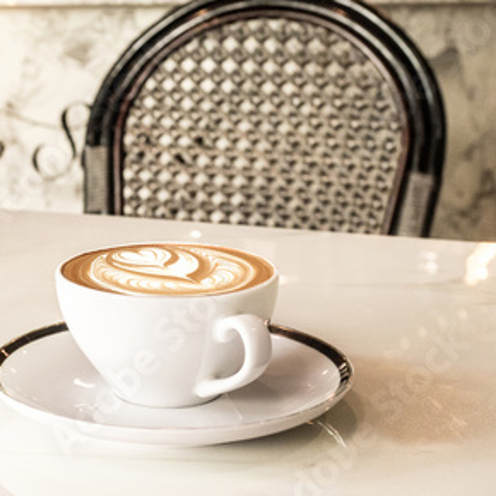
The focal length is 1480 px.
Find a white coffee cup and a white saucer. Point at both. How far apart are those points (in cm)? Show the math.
White coffee cup: pixel (170, 318), depth ≈ 69.0 cm
White saucer: pixel (221, 419), depth ≈ 69.2 cm
Difference in the image plane ≈ 5.3 cm
Depth difference = 69.2 - 69.0 = 0.2 cm
Total distance = √(difference in the image plane² + depth difference²) = √(5.3² + 0.2²) = 5.3 cm
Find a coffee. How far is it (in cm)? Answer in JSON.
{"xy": [168, 269], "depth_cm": 73.1}
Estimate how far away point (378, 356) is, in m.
0.777
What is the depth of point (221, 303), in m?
0.690
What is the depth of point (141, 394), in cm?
70.1
